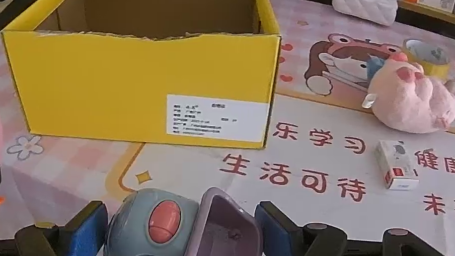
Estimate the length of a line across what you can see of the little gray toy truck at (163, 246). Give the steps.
True size ≈ 5.2 cm
Opposite edges: (103, 246), (264, 246)
Size in pixels = 264 - 103 = 161 px
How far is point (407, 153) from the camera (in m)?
0.312
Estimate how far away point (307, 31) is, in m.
0.566
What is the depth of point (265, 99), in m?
0.317
